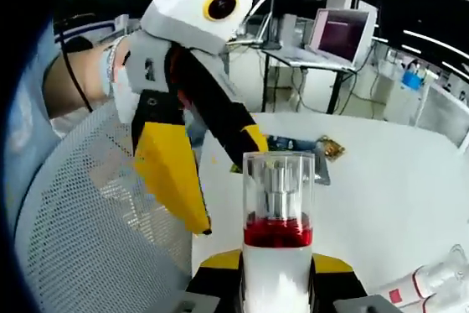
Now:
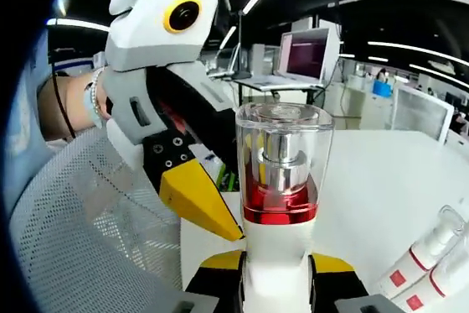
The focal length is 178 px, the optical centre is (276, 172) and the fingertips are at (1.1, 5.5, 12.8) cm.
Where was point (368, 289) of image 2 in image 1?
[367, 290]
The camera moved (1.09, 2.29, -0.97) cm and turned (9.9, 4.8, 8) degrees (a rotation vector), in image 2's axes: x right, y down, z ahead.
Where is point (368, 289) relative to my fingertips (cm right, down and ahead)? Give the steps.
Same point in image 1: (367, 290)
Lens distortion: too large to triangulate
Estimated depth: about 14.5 cm
Right of the camera: about 10.2 cm
Down from the camera: about 12.8 cm
Offset = (right, down, depth) - fingertips = (10.2, 12.8, 14.5) - (1.1, 5.5, 12.8) = (9.1, 7.3, 1.7) cm
Between the fingers? no
